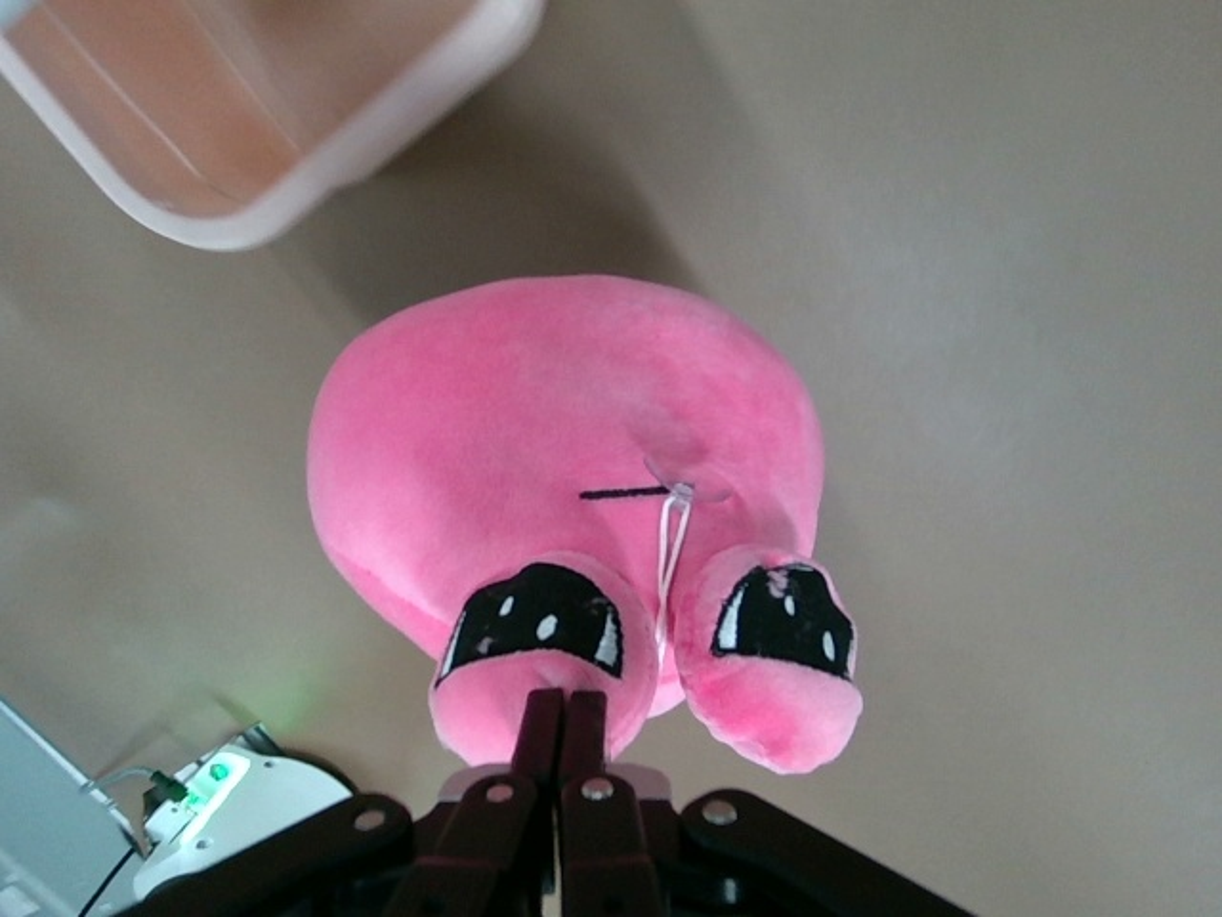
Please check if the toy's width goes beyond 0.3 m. no
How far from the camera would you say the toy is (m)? approximately 0.216 m
